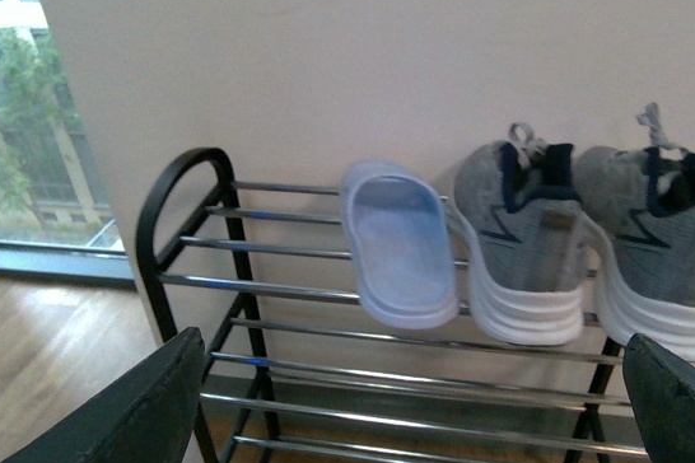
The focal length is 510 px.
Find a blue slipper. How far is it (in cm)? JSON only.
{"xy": [401, 246], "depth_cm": 43.8}
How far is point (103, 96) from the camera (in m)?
0.574
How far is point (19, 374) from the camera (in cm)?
116.2
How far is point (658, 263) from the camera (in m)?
0.330
